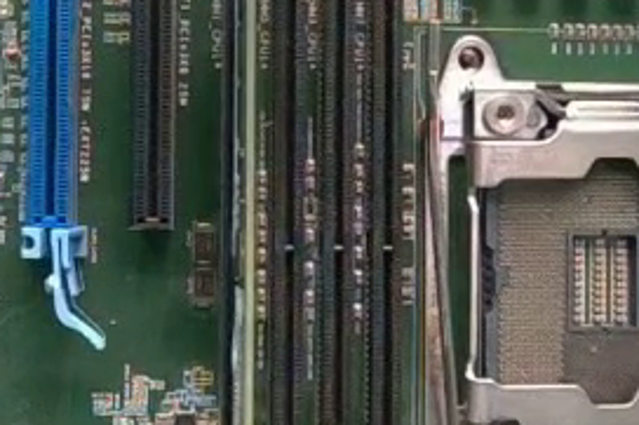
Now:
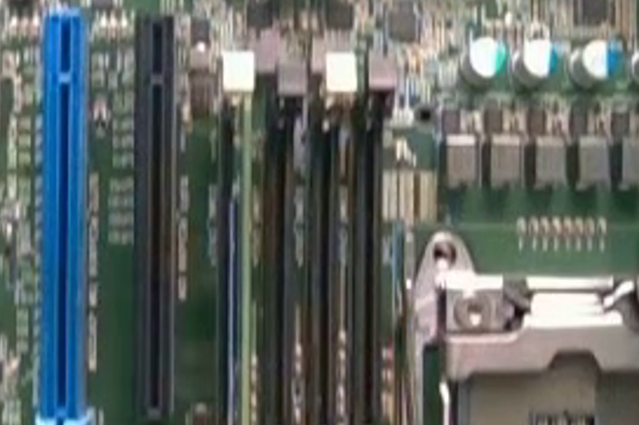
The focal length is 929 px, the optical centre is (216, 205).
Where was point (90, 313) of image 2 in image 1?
[82, 119]
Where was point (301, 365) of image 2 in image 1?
[314, 178]
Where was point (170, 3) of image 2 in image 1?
out of view
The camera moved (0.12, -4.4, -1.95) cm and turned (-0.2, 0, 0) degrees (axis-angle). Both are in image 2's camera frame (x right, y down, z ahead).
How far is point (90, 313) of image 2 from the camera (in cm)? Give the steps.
Same point in image 1: (82, 119)
Lens distortion: small
With the camera's turn undone = (82, 119) rotated by (0.2, 0, 0) degrees = (82, 116)
Disparity in y = 116 − 313 = -197 px
Pixels from centre = 116 − 205 = -89 px
Depth = (focal length × move down − pixels from centre × move ahead) ÷ disparity = (929 × (-4.4) − (-89) × (-1.95)) ÷ (-197) = (-4087.6 − 173.55) ÷ (-197) = -4261.15 ÷ (-197) = 21.6 cm
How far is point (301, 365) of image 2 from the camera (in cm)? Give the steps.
Same point in image 1: (314, 178)
Lens distortion: small
With the camera's turn undone = (314, 178) rotated by (0.2, 0, 0) degrees = (314, 175)
Disparity in y = 175 − 365 = -190 px
Pixels from centre = 175 − 205 = -30 px
Depth = (focal length × move down − pixels from centre × move ahead) ÷ disparity = (929 × (-4.4) − (-30) × (-1.95)) ÷ (-190) = (-4087.6 − 58.5) ÷ (-190) = -4146.1 ÷ (-190) = 21.8 cm
